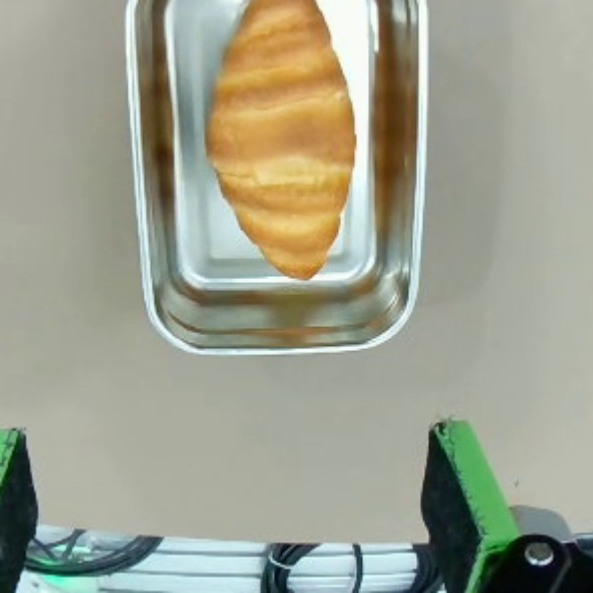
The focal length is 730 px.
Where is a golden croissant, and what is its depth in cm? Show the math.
Location: (281, 125)
Opposite edges: (213, 110), (353, 137)
Size in the image = sqrt((353 - 213)**2 + (137 - 110)**2) = 143 px
Actual size ~ 6.4 cm
Distance from the camera = focal length * actual size / size in the image = 730 * 6.4 / 143 = 32.7 cm
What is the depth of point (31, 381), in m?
0.417
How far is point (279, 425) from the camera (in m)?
0.420
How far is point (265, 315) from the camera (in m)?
0.371
